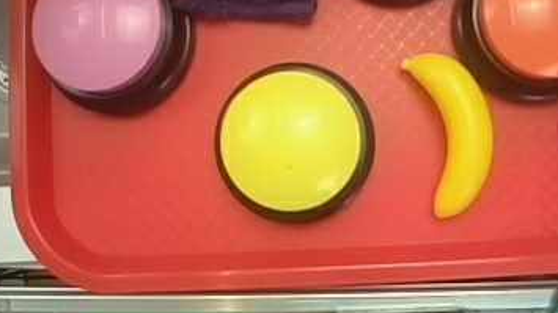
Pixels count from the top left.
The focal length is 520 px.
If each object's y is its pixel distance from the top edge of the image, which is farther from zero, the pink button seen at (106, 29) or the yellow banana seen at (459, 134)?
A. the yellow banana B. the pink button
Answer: A
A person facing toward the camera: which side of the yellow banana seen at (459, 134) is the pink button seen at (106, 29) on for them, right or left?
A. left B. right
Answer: B
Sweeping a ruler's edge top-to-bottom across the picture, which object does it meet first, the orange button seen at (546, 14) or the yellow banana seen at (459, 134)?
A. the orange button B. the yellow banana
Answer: A
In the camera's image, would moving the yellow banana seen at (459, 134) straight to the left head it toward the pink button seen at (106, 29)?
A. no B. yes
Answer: B
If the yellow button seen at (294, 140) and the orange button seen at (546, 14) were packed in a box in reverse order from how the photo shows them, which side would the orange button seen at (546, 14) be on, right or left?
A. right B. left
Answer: B
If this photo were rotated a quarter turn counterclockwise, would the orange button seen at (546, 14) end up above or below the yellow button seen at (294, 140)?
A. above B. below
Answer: A
